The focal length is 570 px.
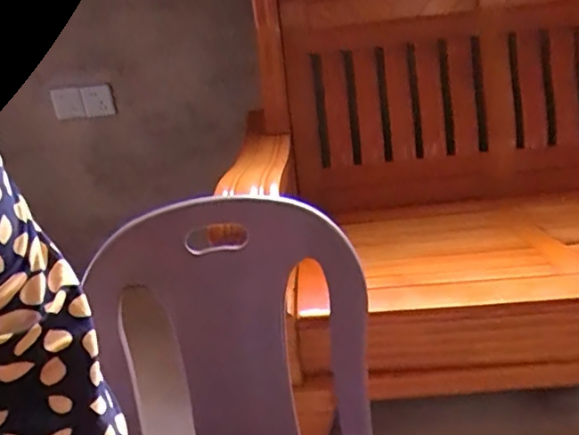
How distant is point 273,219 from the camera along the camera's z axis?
0.744 meters

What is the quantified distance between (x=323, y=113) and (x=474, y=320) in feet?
2.332

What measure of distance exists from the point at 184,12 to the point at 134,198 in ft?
1.769

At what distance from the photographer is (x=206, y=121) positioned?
1.569m

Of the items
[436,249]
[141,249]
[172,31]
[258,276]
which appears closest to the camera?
[258,276]

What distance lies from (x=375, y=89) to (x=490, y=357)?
72.8 centimetres

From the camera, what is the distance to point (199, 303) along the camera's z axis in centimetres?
82.5

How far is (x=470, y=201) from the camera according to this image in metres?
1.486

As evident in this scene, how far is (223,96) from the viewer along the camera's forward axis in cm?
153.7

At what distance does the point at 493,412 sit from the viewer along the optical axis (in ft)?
3.746

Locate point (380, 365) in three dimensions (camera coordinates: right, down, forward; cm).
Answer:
(17.8, 28.7, 110.4)

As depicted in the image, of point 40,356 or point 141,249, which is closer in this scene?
point 40,356

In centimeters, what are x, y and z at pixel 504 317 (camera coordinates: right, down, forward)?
(40.4, 18.8, 106.5)

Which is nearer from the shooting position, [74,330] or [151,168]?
[74,330]

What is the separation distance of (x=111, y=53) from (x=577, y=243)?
1.278 m

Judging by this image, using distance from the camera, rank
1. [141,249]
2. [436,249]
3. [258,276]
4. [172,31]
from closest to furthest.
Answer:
1. [258,276]
2. [141,249]
3. [436,249]
4. [172,31]

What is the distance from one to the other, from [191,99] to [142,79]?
15.5 centimetres

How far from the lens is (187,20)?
4.904 feet

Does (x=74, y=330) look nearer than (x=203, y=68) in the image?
Yes

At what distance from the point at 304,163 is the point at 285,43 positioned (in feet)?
1.160

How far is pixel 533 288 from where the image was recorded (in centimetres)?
105.5

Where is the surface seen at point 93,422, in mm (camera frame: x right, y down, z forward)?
(-100, 105, 290)

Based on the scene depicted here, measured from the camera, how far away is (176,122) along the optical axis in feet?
5.230
